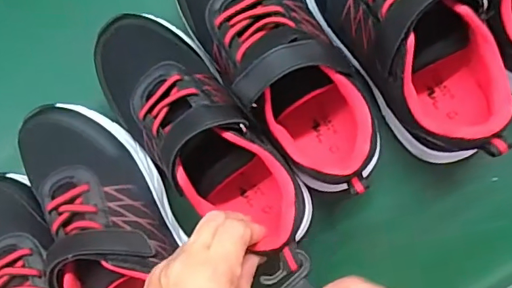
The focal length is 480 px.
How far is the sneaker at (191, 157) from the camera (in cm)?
34.3
